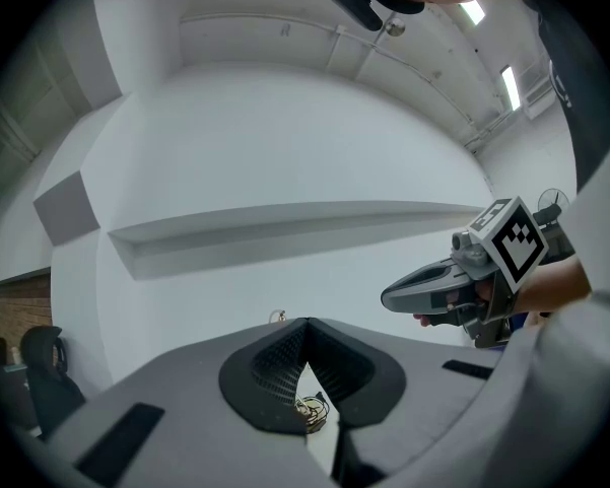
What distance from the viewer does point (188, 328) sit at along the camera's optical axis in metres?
0.410

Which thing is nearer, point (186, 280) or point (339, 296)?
point (186, 280)

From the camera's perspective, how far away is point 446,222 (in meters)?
0.967

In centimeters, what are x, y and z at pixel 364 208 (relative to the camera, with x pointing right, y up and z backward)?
(25.7, 15.3, -62.3)

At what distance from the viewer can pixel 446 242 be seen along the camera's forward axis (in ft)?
2.949

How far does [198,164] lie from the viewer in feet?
1.368

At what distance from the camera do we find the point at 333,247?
63.1 centimetres

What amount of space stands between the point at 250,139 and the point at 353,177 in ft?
1.400

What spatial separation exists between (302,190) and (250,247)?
27.4 cm

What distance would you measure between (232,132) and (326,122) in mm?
458

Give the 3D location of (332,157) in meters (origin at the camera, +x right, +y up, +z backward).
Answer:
(0.111, 0.352, -0.572)

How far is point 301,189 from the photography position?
1.591 ft

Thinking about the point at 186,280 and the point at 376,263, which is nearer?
the point at 186,280

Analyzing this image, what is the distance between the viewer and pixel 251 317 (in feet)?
1.575

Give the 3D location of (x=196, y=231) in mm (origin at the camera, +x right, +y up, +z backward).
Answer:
(-390, 45, -485)

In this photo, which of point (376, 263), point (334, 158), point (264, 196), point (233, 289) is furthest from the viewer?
point (376, 263)

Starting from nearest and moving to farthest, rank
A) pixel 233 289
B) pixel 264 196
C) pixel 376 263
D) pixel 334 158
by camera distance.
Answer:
pixel 264 196 < pixel 233 289 < pixel 334 158 < pixel 376 263

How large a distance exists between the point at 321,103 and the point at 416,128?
1.093m

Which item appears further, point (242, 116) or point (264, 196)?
point (242, 116)

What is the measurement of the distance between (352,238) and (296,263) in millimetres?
279

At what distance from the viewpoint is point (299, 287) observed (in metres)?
0.552

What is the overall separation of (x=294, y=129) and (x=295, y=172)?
265mm

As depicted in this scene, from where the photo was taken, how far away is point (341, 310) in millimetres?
571
